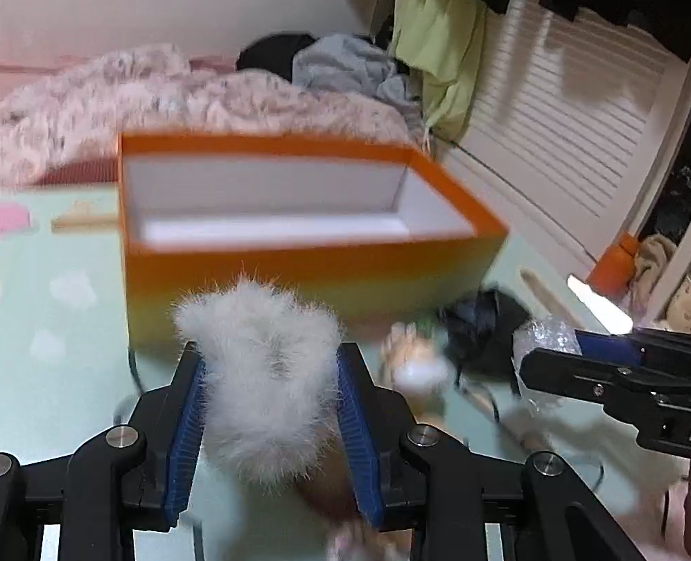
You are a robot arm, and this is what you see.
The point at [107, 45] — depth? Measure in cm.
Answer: 97.3 centimeters.
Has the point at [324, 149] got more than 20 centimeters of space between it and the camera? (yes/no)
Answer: Yes.
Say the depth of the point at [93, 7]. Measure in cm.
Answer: 88.4 centimeters.
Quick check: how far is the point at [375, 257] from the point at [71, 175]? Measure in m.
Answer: 0.282 meters.
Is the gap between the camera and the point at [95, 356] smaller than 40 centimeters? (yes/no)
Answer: Yes.
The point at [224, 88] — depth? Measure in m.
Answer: 0.948 meters.
